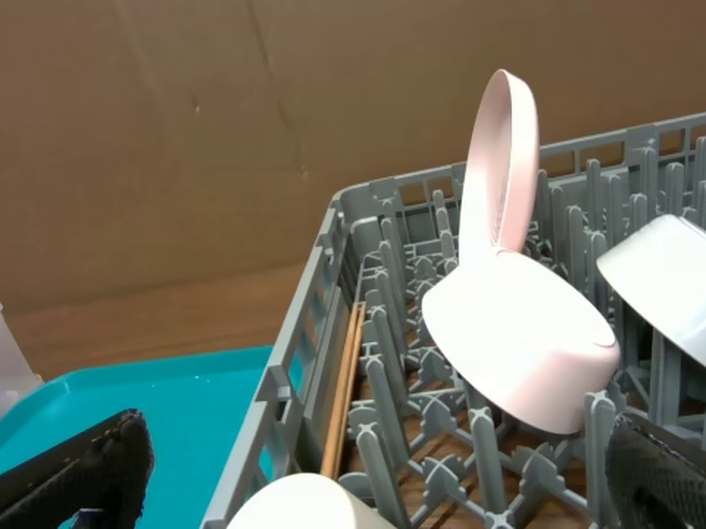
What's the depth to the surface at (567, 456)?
Measured from the camera, the surface at (567, 456) is 277 millimeters away.
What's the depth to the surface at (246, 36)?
Measured from the camera, the surface at (246, 36) is 535 millimeters away.
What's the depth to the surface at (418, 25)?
Measured from the camera, the surface at (418, 25) is 511 millimeters away.
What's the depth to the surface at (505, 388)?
Measured from the camera, the surface at (505, 388) is 233 millimeters away.
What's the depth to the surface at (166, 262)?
Measured from the camera, the surface at (166, 262) is 683 millimeters away.
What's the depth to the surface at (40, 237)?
Measured from the camera, the surface at (40, 237) is 688 millimeters away.
